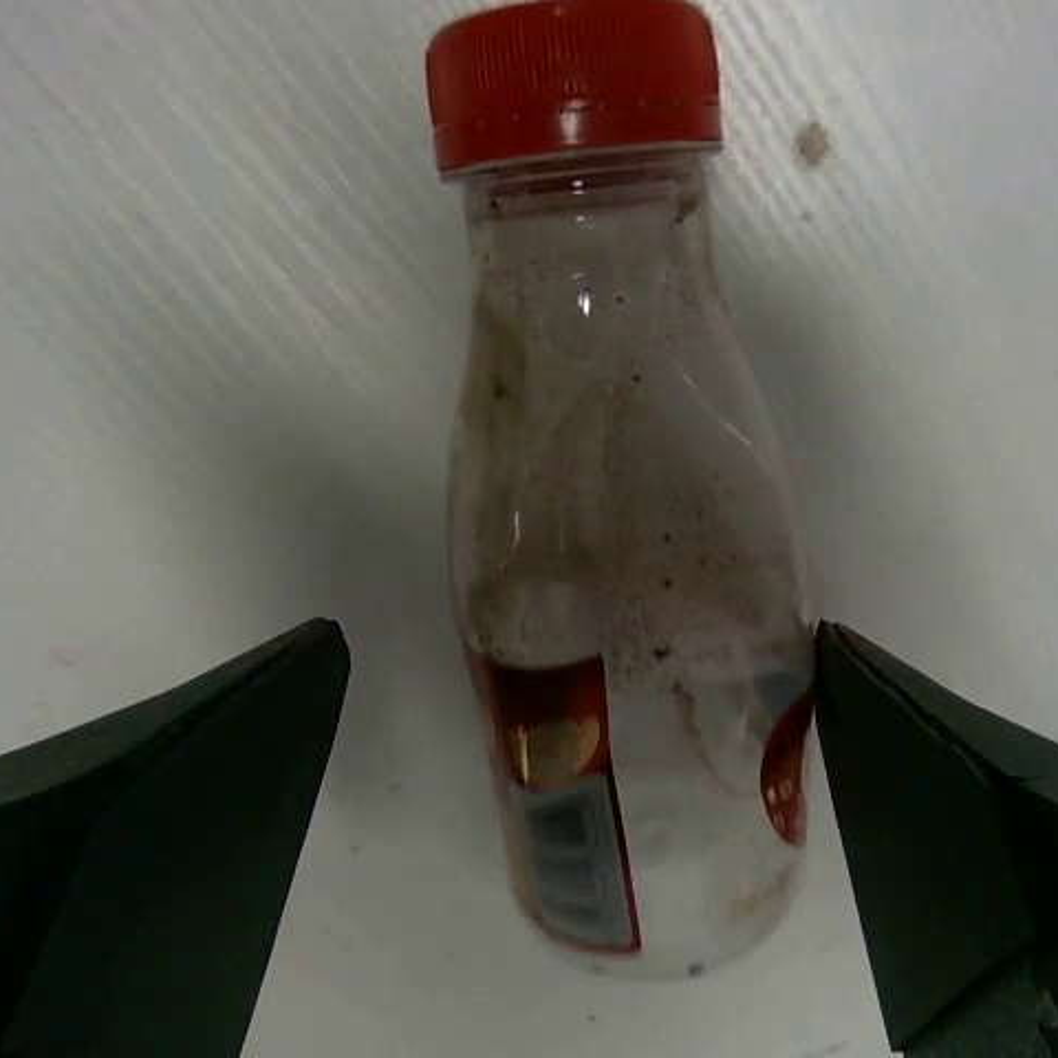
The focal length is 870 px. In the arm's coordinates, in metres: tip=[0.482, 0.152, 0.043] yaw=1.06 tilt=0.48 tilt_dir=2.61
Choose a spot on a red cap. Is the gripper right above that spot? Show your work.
Red cap: pixel (571, 80)
Where the gripper would land: (576, 638)
Error right in the picture ~ 0.001 m
Error up in the picture ~ 0.084 m
Picture right, in the arm's axes = (cos(yaw), sin(yaw)) = (cos(1.06), sin(1.06)) = (0.489, 0.872)
Picture up, in the arm's axes = (-sin(yaw), cos(yaw)) = (-0.872, 0.489)
Move = error right * picture right + error up * picture up = 0.001 * (0.489, 0.872) + 0.084 * (-0.872, 0.489) = (-0.073, 0.042) m
Goal = tip + move = (0.482, 0.152) + (-0.073, 0.042) = (0.409, 0.194) m
Length of the move = sqrt((-0.073)**2 + 0.042**2) = 0.084 m
Lined up (within 0.02 m)? 0.084 >= 0.02, so no
